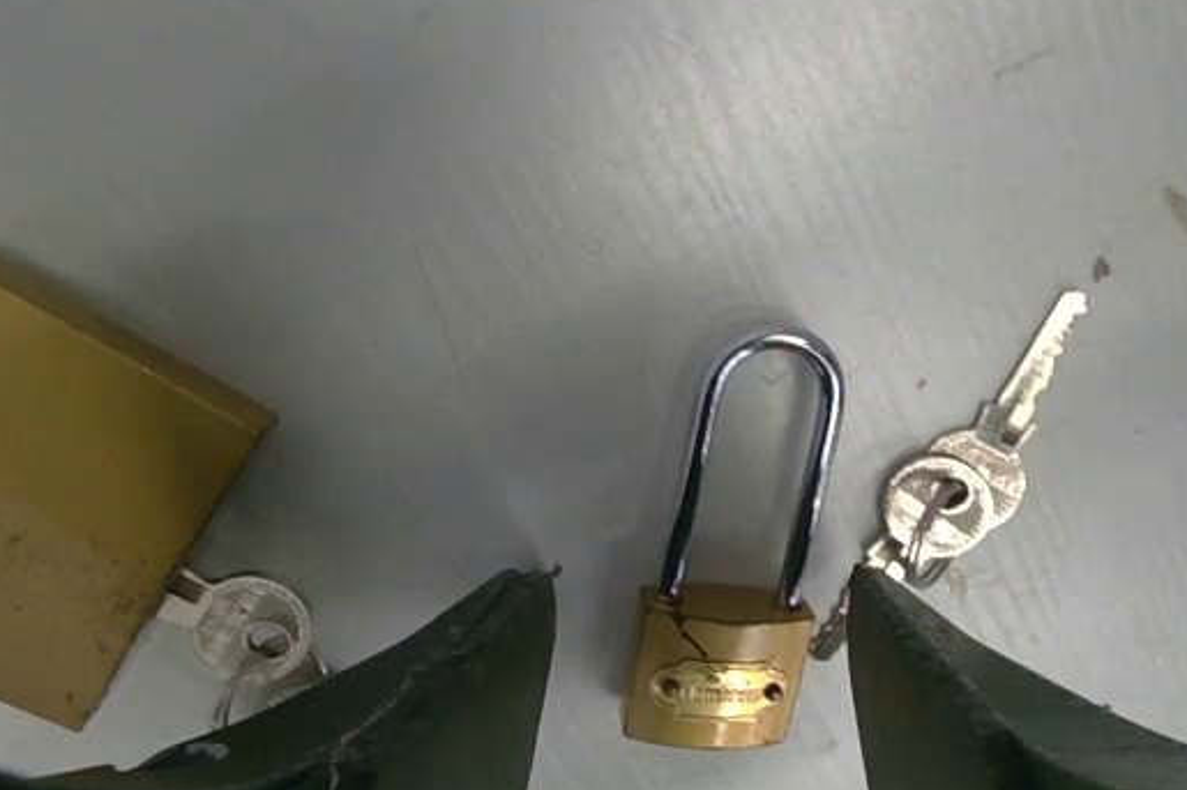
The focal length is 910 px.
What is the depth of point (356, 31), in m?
0.118
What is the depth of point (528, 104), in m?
0.125
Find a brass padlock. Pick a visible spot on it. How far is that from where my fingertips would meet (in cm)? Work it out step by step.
Where the fingertips would meet: pixel (693, 586), depth ~ 14.9 cm
Brass padlock: pixel (724, 650), depth ~ 14.9 cm
Forward = object depth - fingertip depth = 14.9 - 14.9 = 0.0 cm
Right of the fingertips ~ 0.5 cm
Down from the fingertips ~ 1.1 cm
Straight-line distance = sqrt(forward**2 + right**2 + down**2) = sqrt(0.0**2 + 0.5**2 + 1.1**2) = 1.2 cm
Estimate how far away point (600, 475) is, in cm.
14.7
